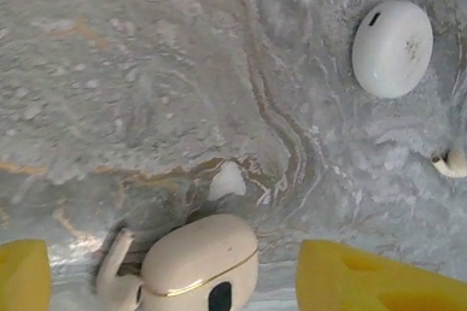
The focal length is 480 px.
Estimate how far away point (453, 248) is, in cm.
35.7
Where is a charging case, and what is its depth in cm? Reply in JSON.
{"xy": [395, 39], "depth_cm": 22.3}
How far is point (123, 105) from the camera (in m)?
0.17
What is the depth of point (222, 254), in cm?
18.6
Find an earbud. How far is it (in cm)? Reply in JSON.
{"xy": [118, 292], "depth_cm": 17.9}
